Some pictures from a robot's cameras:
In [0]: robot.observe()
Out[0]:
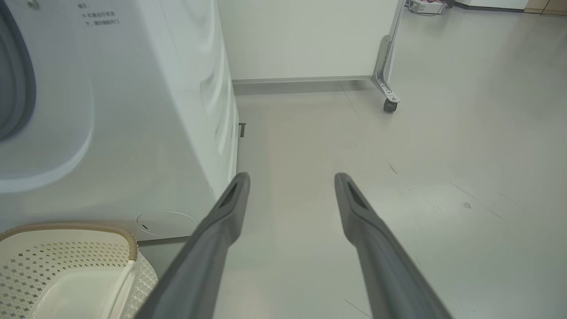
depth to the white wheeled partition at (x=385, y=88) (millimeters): 879
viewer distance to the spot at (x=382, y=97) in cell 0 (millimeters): 953
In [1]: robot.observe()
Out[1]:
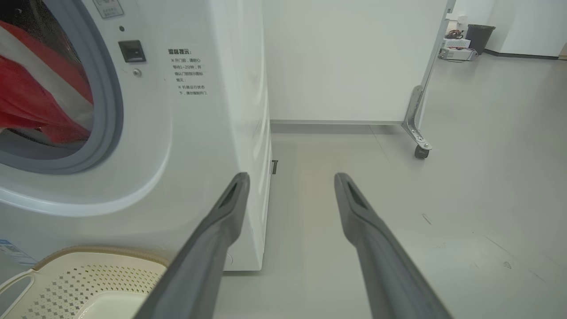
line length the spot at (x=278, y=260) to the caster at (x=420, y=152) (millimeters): 698
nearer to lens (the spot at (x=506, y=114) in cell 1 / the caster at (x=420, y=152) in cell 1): caster at (x=420, y=152) in cell 1
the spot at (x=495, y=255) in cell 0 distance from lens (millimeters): 452
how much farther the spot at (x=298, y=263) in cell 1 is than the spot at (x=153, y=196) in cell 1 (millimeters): 199
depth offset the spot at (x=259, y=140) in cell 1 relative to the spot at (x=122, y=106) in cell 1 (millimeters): 229
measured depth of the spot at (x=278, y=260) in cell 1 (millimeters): 543
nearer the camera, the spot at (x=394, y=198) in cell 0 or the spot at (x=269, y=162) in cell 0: spot at (x=394, y=198) in cell 0
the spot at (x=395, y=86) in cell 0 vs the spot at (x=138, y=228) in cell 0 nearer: spot at (x=138, y=228) in cell 0
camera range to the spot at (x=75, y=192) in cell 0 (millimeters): 334
